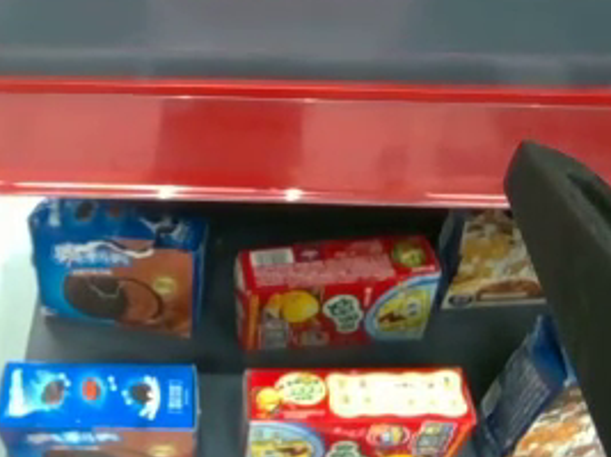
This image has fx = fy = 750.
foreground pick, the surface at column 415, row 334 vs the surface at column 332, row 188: surface at column 332, row 188
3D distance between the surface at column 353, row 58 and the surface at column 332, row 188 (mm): 41
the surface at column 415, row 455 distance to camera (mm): 506
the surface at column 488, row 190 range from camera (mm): 251
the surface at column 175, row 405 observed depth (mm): 454
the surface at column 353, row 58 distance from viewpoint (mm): 230
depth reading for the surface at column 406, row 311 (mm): 561
